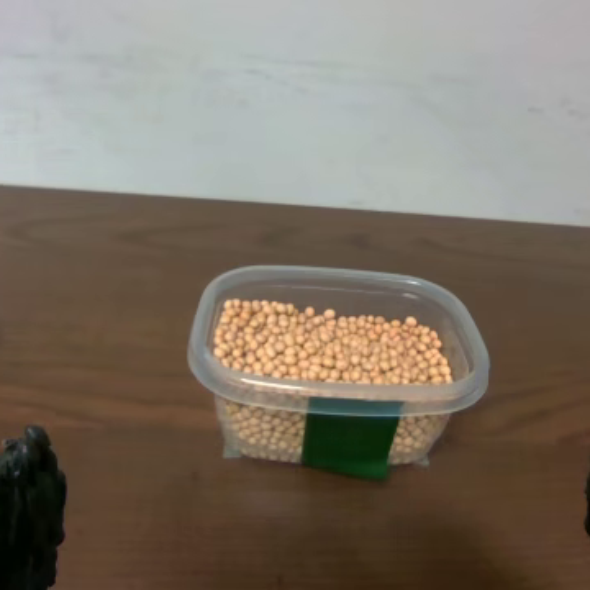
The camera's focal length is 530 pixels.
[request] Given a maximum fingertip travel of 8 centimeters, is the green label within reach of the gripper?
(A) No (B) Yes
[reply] A
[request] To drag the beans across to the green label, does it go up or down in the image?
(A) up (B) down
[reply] B
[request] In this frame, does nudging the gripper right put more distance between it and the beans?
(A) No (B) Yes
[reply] A
